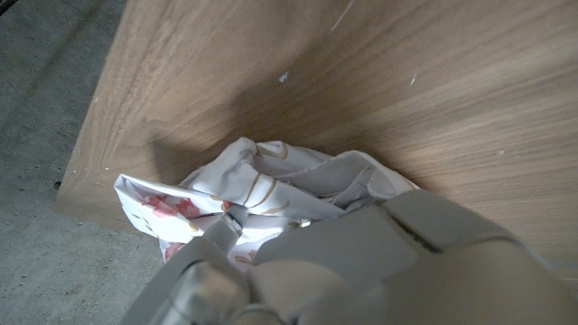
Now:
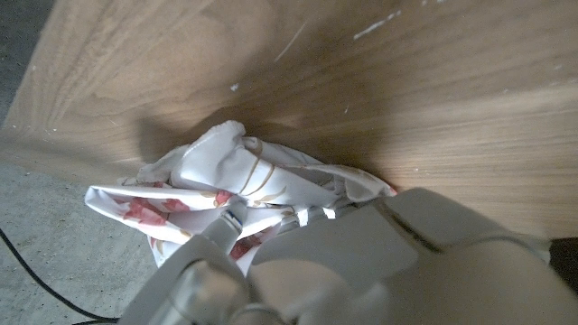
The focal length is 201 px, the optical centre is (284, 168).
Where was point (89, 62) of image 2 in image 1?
[144, 81]
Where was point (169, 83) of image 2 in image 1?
[216, 89]
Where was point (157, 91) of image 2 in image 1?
[203, 102]
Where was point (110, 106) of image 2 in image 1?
[158, 130]
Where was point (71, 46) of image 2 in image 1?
[130, 65]
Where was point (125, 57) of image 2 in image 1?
[177, 66]
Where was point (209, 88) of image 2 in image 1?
[256, 85]
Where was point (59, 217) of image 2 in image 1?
[103, 264]
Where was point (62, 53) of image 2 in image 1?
[121, 76]
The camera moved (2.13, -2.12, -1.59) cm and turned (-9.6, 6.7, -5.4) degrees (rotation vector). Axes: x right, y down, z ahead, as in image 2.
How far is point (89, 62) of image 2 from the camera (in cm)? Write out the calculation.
Match in image 1: (144, 81)
Lens distortion: small, but non-square pixels can throw off triangulation
Depth ≈ 12.3 cm
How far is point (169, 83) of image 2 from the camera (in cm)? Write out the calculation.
Match in image 1: (216, 89)
Lens distortion: small, but non-square pixels can throw off triangulation
Depth ≈ 12.7 cm
